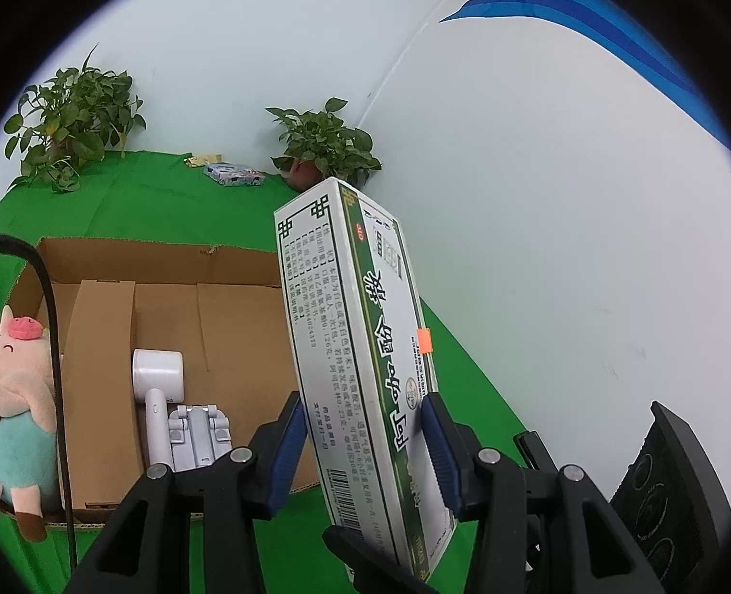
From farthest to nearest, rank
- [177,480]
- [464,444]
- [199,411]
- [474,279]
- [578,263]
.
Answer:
[474,279] > [578,263] > [199,411] > [464,444] > [177,480]

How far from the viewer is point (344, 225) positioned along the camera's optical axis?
11.2 cm

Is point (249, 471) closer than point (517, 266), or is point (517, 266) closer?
point (249, 471)

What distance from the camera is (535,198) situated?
0.558m

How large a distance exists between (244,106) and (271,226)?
1.713ft

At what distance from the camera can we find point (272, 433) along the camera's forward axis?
0.280 ft

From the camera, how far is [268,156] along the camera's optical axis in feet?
3.192

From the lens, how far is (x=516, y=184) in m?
0.592

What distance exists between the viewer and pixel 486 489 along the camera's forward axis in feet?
0.208

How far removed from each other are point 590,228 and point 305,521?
68.5 centimetres

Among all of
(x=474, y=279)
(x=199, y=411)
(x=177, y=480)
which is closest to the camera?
(x=177, y=480)

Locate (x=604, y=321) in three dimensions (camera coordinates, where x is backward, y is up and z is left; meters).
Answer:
(-0.440, -0.038, -0.472)

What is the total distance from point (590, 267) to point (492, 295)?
0.242 m

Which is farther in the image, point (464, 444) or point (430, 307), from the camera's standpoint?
point (430, 307)

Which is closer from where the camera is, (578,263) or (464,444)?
(464,444)

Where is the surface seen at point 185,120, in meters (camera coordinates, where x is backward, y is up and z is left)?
(-0.726, 0.609, 0.600)

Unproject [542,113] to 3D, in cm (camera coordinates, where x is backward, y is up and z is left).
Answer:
(-52.4, 45.9, -43.2)

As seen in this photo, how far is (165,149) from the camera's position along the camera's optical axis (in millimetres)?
760

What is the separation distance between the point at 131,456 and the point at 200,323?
237 millimetres

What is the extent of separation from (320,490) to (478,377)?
47.4cm

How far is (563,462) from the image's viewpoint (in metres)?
0.460

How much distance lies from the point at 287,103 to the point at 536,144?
805 mm

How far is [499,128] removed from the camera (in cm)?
61.6
